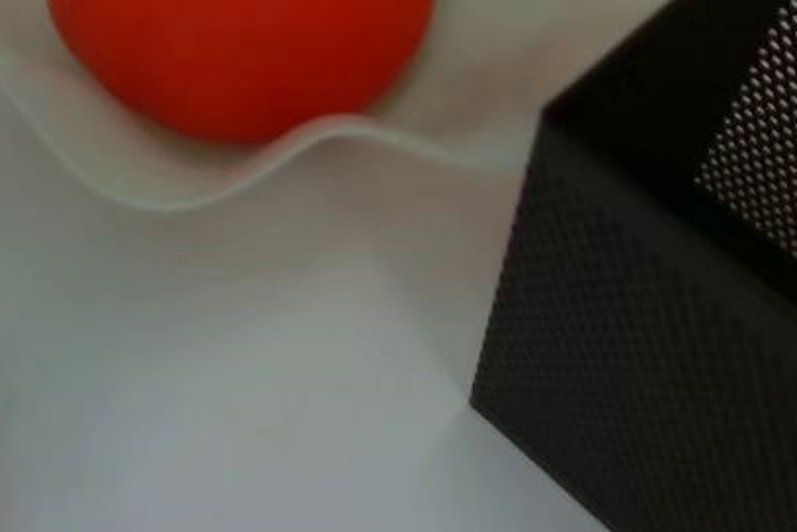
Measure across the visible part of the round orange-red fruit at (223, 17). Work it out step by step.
Real span ≈ 8.1 cm
Opposite edges: (55, 17), (428, 17)
Span in the image = 428 - 55 = 373 px
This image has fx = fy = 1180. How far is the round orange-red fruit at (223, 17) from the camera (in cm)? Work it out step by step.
Depth = focal length * real span / span in the image = 1180 * 8.1 / 373 = 25.6 cm
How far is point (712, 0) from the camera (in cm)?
17.6
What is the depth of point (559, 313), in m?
0.190
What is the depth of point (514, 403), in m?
0.233
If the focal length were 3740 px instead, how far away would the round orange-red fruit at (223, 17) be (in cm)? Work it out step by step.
Depth = focal length * real span / span in the image = 3740 * 8.1 / 373 = 81.2 cm
